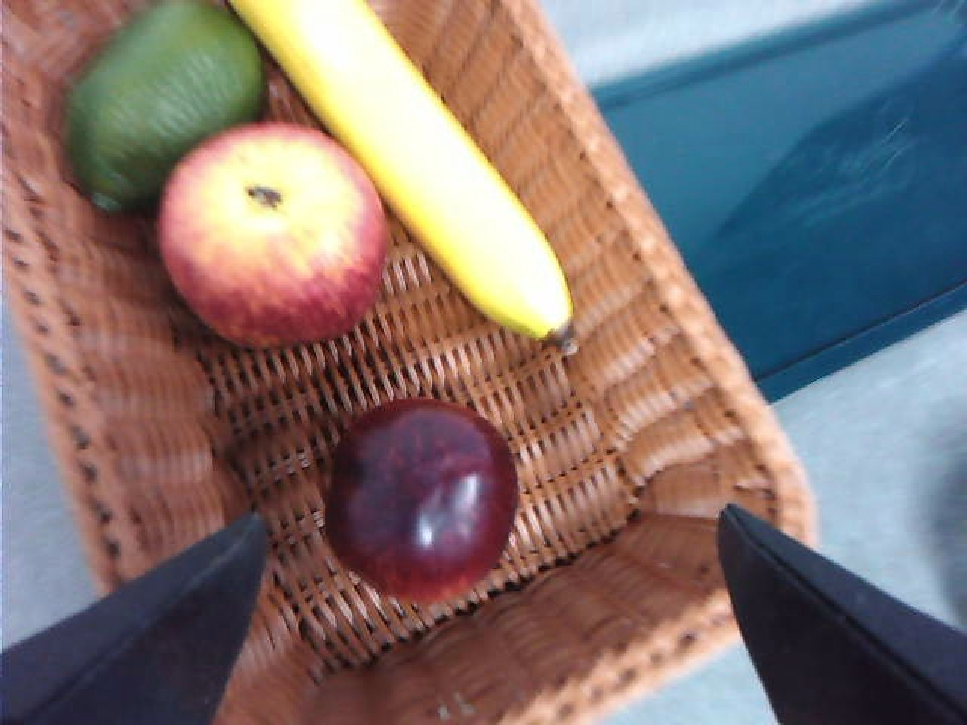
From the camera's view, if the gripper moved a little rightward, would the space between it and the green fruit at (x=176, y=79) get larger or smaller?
Larger
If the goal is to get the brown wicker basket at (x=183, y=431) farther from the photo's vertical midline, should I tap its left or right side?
Right
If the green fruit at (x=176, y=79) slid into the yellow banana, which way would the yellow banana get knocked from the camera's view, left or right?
Right
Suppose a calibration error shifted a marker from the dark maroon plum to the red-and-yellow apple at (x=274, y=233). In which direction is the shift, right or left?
Left
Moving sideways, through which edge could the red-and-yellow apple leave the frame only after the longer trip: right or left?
Right
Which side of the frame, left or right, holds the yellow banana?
Left
